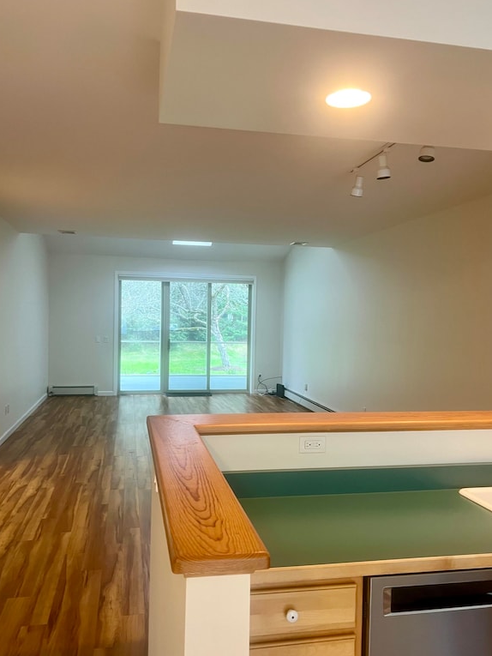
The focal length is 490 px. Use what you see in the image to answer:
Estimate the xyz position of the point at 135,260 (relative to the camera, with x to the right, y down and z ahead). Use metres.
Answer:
(-1.92, -1.18, 8.49)

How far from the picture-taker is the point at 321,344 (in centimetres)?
700

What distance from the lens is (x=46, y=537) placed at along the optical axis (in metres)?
2.99

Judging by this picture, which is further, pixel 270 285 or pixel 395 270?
pixel 270 285

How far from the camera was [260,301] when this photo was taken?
903 centimetres

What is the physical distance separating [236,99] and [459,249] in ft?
9.57

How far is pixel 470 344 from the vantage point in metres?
3.70

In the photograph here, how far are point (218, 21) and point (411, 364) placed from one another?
3936 mm

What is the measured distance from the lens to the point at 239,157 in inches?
112

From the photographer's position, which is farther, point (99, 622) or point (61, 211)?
point (61, 211)

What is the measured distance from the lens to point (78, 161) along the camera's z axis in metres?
2.97

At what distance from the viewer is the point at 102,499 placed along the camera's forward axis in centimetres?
366

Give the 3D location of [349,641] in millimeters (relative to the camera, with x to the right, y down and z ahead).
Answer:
(227, 691, 1062)

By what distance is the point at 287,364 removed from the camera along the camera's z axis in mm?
8667

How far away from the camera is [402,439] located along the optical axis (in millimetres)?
1710

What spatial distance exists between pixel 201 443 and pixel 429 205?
3.25 m

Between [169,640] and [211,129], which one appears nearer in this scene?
[169,640]

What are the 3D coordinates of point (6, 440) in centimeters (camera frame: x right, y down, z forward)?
(-260, 122, 524)

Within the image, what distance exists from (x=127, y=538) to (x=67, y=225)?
3475 mm

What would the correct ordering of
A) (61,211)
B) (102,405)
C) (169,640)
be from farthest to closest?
(102,405) → (61,211) → (169,640)

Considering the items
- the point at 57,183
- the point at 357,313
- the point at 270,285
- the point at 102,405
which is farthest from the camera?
the point at 270,285

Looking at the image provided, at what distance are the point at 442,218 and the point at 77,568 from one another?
3696mm

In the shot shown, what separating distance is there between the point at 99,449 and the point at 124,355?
3624mm
